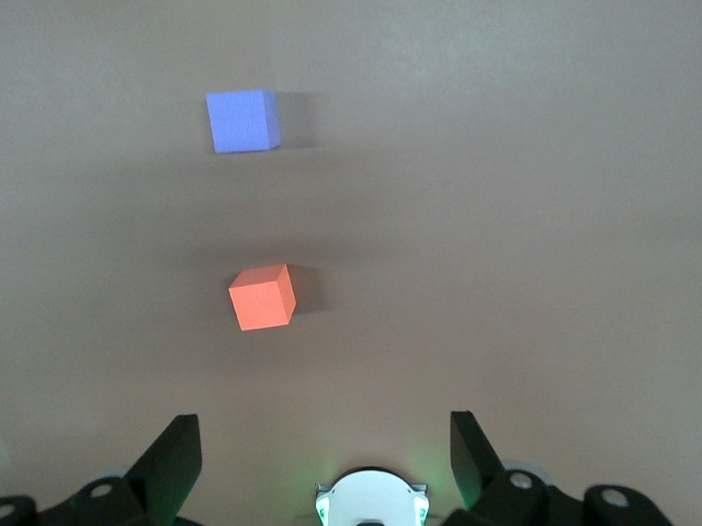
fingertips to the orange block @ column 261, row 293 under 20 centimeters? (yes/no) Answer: no
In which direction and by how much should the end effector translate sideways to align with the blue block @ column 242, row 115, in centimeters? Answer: I'd say 10.1 centimeters left.
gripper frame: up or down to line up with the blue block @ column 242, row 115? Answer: The gripper should go up.
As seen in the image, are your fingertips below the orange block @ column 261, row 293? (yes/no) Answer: Yes.
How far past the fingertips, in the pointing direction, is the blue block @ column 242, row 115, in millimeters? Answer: 300 millimeters along the approach axis.
